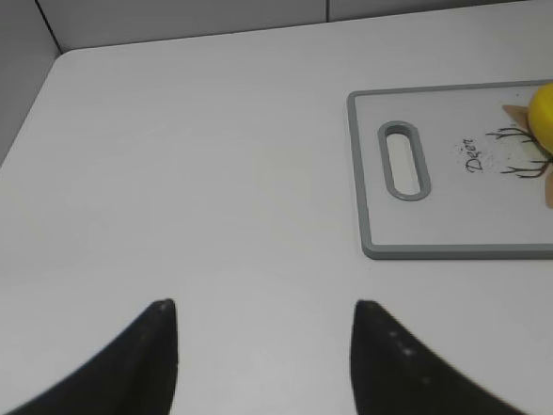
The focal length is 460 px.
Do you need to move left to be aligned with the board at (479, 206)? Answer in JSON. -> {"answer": false}
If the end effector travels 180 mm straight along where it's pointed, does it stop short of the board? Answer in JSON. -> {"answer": true}
